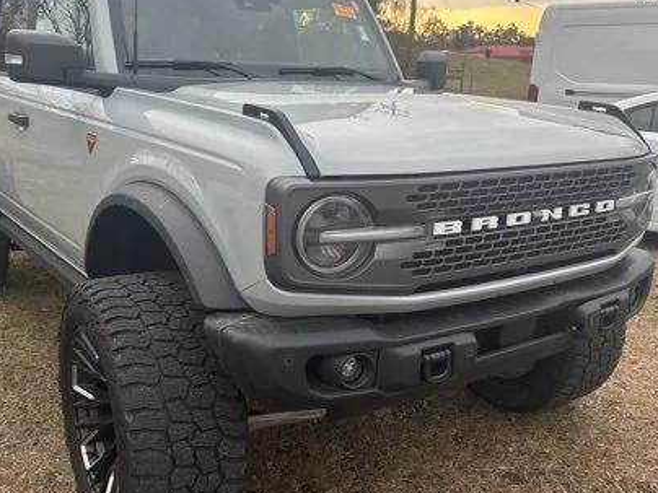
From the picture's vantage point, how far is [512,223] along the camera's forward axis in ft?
7.52

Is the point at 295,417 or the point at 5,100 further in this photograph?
the point at 5,100

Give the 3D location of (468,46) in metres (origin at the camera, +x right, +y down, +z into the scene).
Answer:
(9.73, -14.03, 54.93)

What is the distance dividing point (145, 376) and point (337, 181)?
2.63 ft

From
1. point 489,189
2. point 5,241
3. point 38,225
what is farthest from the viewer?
point 5,241

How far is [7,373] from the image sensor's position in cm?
374

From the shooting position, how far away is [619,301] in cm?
261

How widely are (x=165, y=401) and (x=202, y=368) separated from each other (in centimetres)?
14

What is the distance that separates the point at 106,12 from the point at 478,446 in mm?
2331

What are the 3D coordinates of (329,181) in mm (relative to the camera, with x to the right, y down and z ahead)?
(2, -165, 1973)

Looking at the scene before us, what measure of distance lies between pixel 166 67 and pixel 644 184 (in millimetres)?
1829

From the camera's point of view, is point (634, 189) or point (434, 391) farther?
point (634, 189)

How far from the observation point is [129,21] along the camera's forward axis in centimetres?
310

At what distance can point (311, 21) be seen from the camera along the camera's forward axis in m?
3.65

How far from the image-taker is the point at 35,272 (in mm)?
5350

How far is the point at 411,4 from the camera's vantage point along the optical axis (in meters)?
30.8

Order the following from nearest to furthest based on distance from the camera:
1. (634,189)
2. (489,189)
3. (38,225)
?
(489,189) < (634,189) < (38,225)

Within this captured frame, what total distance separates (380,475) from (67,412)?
1.19 meters

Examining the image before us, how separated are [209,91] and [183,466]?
4.18ft

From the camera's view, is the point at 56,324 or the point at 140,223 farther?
the point at 56,324

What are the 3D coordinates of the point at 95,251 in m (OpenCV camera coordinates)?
(-0.87, 0.02, 2.89)

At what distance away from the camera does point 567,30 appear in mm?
10277

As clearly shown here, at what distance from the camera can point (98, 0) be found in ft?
10.3
